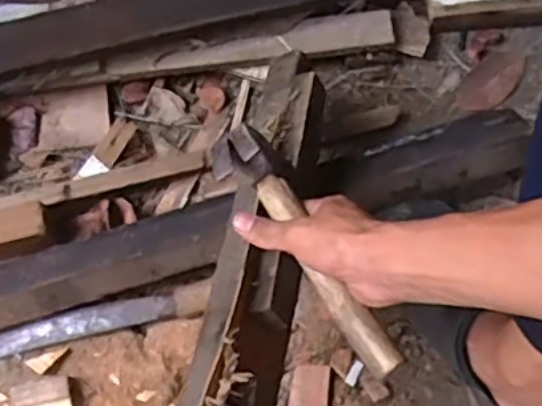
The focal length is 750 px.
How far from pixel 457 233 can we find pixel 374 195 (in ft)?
1.067

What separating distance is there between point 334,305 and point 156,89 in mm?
455

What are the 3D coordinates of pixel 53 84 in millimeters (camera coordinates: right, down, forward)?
(-256, -140, 877)

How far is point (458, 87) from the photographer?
0.901m

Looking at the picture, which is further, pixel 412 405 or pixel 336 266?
pixel 412 405

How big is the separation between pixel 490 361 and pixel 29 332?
47.4 centimetres

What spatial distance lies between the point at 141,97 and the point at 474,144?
395mm

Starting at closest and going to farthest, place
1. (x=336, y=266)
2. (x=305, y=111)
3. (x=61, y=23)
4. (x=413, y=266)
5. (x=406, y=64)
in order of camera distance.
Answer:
1. (x=413, y=266)
2. (x=336, y=266)
3. (x=305, y=111)
4. (x=61, y=23)
5. (x=406, y=64)

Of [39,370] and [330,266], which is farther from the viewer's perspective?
[39,370]

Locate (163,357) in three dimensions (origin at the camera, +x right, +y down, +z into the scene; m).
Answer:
(-0.114, 0.163, 0.796)

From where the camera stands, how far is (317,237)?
0.519 meters

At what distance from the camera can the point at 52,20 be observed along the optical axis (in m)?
0.815

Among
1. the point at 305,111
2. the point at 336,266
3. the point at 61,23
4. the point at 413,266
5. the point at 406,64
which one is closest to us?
the point at 413,266

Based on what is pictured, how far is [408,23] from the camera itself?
0.913 meters

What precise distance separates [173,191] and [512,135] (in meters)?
0.384

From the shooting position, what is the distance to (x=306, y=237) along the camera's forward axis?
523 mm

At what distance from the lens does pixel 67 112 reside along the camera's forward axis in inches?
35.14

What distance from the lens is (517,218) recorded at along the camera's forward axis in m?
0.417

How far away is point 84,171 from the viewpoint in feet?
2.902

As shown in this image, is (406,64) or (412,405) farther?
(406,64)

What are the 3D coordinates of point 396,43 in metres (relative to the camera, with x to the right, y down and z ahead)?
(0.153, -0.195, 0.904)

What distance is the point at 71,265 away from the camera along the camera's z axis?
76.9 cm

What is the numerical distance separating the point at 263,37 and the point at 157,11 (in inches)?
5.29
